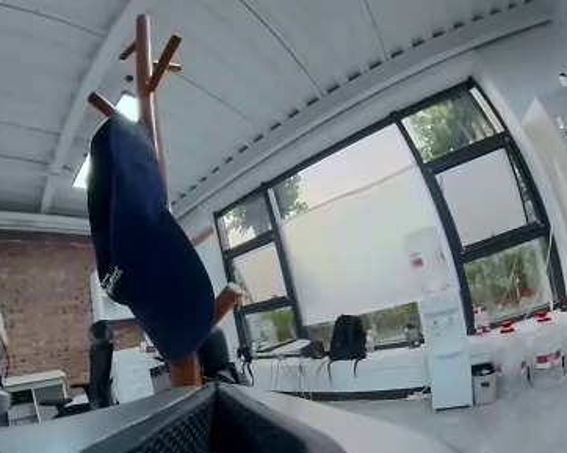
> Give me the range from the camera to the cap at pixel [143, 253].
The camera is 16.9 cm from the cap at pixel [143, 253].
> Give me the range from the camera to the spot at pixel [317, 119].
The camera is 239.6 cm from the spot at pixel [317, 119].
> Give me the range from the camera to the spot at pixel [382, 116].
The camera is 242.9 cm from the spot at pixel [382, 116].
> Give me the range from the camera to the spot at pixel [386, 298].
The camera is 217.5 cm from the spot at pixel [386, 298].
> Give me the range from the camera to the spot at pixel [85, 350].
The camera is 184.7 cm from the spot at pixel [85, 350].
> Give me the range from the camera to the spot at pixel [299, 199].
The camera is 282.7 cm from the spot at pixel [299, 199].
